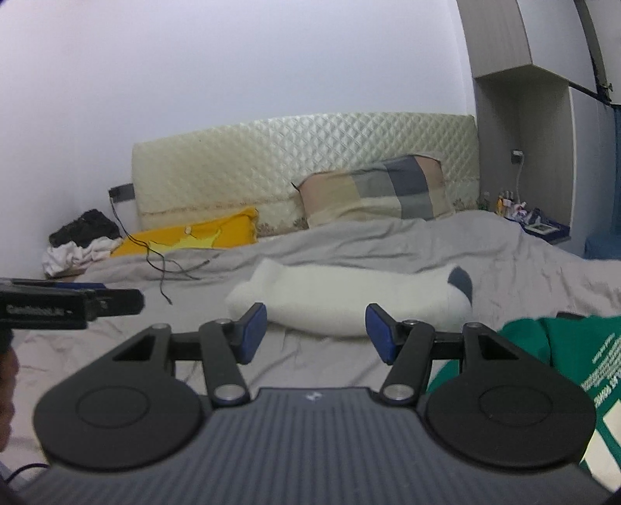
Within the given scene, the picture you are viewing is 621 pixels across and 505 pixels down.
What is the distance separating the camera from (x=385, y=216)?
117.4cm

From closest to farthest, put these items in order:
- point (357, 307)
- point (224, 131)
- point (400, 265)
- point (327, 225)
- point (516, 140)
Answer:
point (357, 307)
point (400, 265)
point (327, 225)
point (224, 131)
point (516, 140)

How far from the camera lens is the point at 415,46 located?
4.194 feet

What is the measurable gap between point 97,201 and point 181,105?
28.68 inches

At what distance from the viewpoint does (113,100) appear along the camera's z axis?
3.722ft

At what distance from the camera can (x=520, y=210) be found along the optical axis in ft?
4.543

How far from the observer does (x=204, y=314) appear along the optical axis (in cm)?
64.6

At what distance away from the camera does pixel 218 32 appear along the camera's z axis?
1.123 m

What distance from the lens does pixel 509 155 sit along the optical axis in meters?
1.433

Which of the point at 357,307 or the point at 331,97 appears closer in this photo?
the point at 357,307

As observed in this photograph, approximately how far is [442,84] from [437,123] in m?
0.311

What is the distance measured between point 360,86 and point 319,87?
21.2cm

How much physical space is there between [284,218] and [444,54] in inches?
52.68

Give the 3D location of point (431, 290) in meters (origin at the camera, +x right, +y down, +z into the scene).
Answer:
(0.203, 0.086, 0.480)

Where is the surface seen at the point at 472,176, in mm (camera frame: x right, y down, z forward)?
(857, -361, 1396)

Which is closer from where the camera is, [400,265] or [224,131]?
[400,265]

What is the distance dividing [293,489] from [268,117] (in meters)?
1.430

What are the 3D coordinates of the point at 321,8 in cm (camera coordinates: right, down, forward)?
(2.4, -122.8, 115.1)

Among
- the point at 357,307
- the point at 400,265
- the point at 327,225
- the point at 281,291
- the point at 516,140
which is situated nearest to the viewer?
the point at 357,307

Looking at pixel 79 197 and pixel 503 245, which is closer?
pixel 503 245

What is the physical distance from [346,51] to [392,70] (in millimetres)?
264

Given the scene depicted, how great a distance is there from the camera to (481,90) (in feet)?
4.321

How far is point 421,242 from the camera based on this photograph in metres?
0.915
